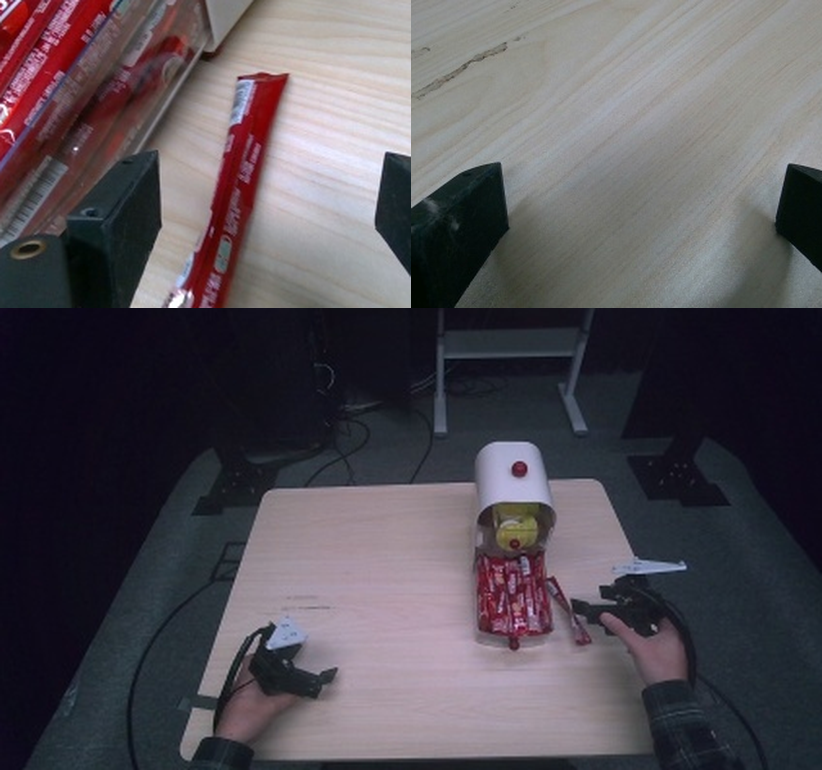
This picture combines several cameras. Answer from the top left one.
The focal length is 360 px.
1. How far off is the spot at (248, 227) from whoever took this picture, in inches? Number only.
5.9
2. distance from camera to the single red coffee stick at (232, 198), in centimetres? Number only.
14.0
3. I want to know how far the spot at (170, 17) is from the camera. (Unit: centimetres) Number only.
14.4
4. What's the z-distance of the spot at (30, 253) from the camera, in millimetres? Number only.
65
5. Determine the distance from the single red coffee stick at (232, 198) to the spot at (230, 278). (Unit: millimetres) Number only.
30
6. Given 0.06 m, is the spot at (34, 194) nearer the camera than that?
No
